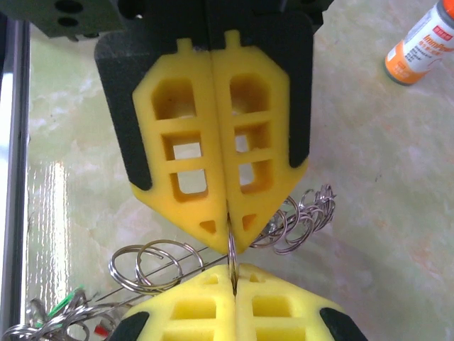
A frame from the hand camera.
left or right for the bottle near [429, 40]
right

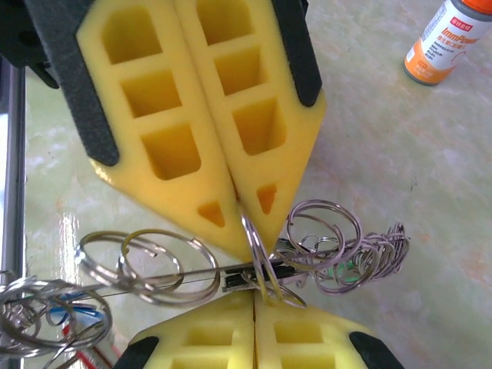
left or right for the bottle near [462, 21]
right

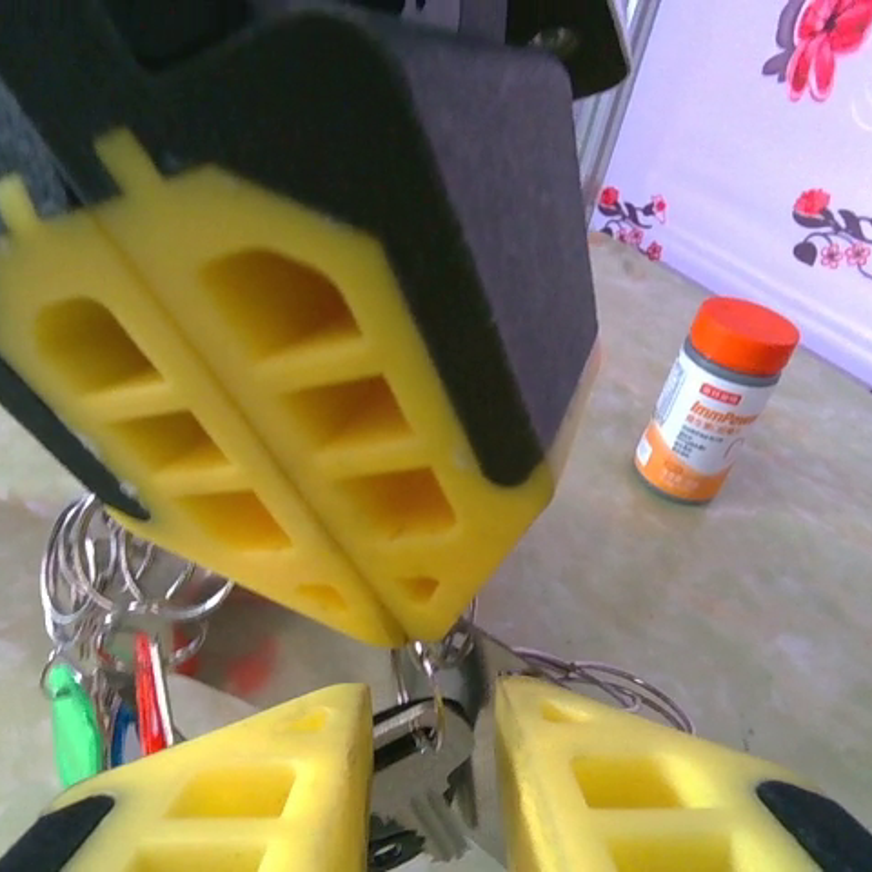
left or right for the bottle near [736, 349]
right

